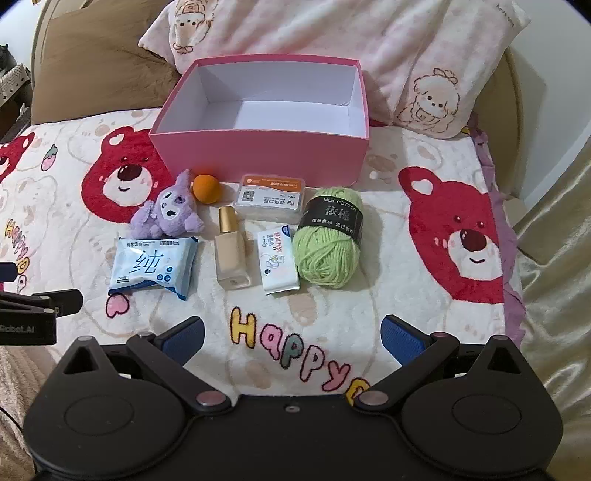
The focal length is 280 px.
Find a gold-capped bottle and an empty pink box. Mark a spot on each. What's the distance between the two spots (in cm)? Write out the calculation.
Gold-capped bottle: pixel (230, 252), depth ≈ 33.0 cm
Empty pink box: pixel (258, 155), depth ≈ 34.0 cm
Gap in the image plane ≈ 12.9 cm
Depth gap = 34.0 - 33.0 = 1.0 cm
Straight-line distance = sqrt(gap in the image plane^2 + depth gap^2) = sqrt(12.9^2 + 1.0^2) = 12.9 cm
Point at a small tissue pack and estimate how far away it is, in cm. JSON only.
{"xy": [278, 262], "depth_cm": 32.6}
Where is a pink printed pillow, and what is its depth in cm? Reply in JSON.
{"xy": [369, 44], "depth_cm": 35.7}
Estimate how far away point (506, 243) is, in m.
0.351
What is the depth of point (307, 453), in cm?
4.2
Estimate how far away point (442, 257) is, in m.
0.347
